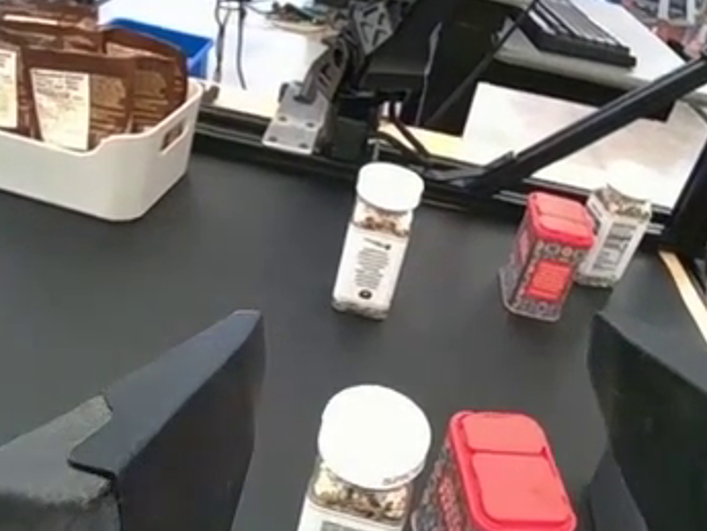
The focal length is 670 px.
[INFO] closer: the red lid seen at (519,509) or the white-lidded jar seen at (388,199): red lid
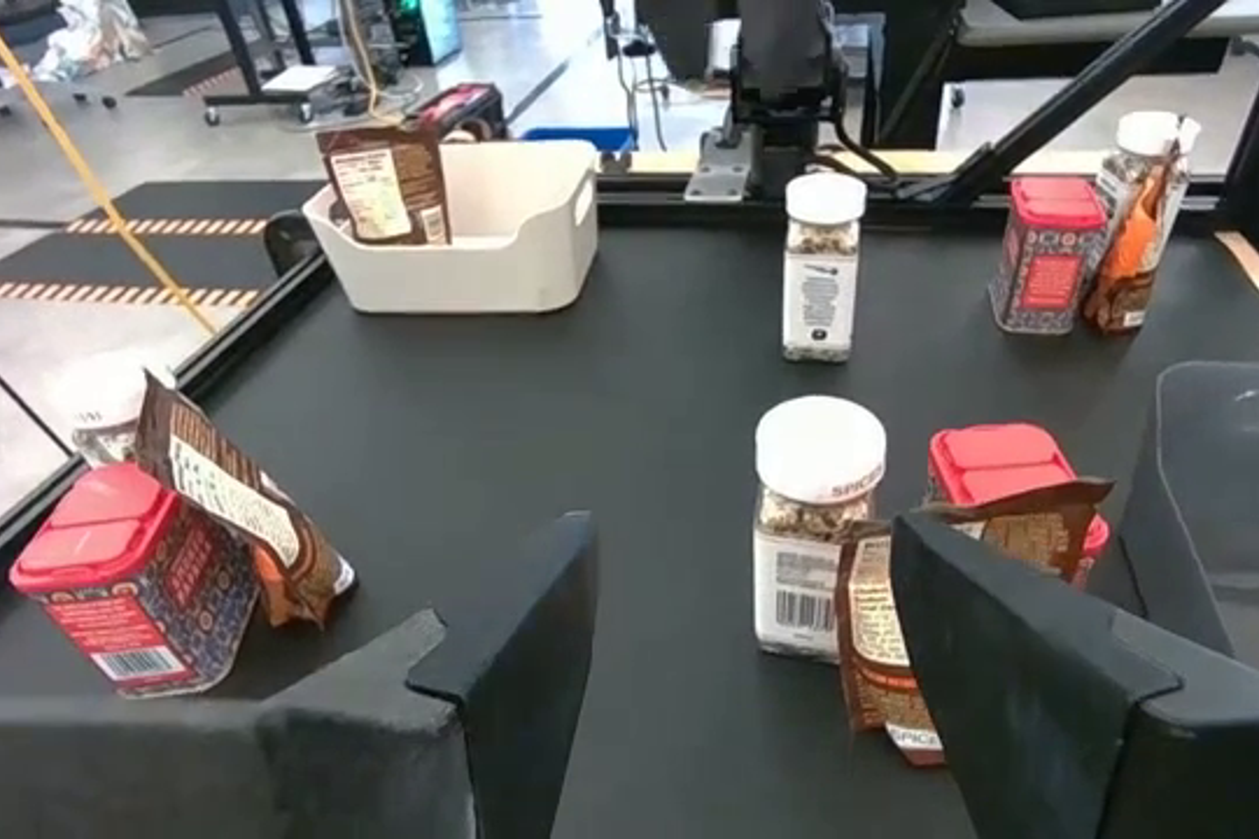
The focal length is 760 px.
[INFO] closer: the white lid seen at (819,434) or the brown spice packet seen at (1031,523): brown spice packet
